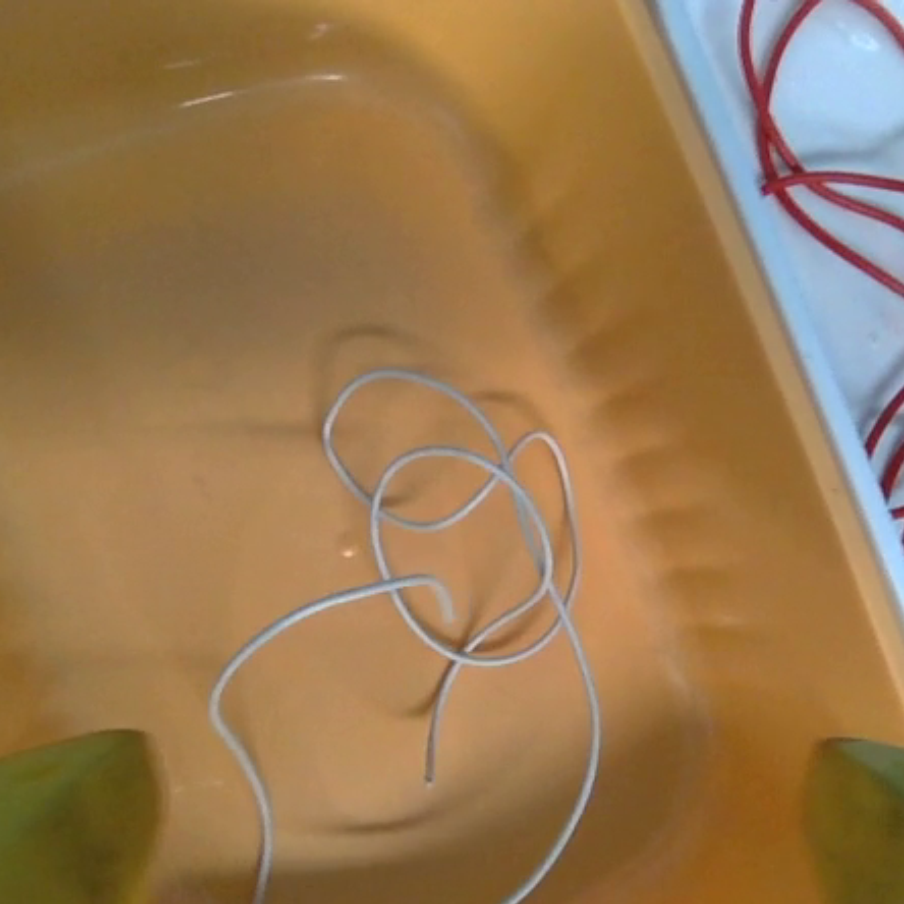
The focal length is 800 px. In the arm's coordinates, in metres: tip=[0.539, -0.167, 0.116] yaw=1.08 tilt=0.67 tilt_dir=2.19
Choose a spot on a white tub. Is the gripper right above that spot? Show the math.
White tub: at (864, 320)
Where the gripper would land: (346, 684)
Gap right in the picture ~ 0.150 m
Gap up in the picture ~ 0.101 m
Picture right, in the arm's axes = (cos(yaw), sin(yaw)) = (cos(1.08), sin(1.08)) = (0.471, 0.882)
Picture up, in the arm's axes = (-sin(yaw), cos(yaw)) = (-0.882, 0.471)
Move = gap right * picture right + gap up * picture up = 0.150 * (0.471, 0.882) + 0.101 * (-0.882, 0.471) = (-0.018, 0.180) m
New position = tip + move = (0.539, -0.167) + (-0.018, 0.180) = (0.521, 0.013) m
Length of the move = sqrt((-0.018)**2 + 0.180**2) = 0.181 m
Lined up (within 0.02 m)? 0.181 >= 0.02, so no
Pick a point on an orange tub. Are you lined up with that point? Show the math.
Orange tub: at (123, 308)
Where the gripper would land: (346, 684)
Gap right in the picture ~ -0.051 m
Gap up in the picture ~ 0.083 m
Picture right, in the arm's axes = (cos(yaw), sin(yaw)) = (cos(1.08), sin(1.08)) = (0.471, 0.882)
Picture up, in the arm's axes = (-sin(yaw), cos(yaw)) = (-0.882, 0.471)
Move = gap right * picture right + gap up * picture up = -0.051 * (0.471, 0.882) + 0.083 * (-0.882, 0.471) = (-0.097, -0.006) m
New position = tip + move = (0.539, -0.167) + (-0.097, -0.006) = (0.442, -0.173) m
Length of the move = sqrt((-0.097)**2 + (-0.006)**2) = 0.097 m
Lined up (within 0.02 m)? 0.097 >= 0.02, so no
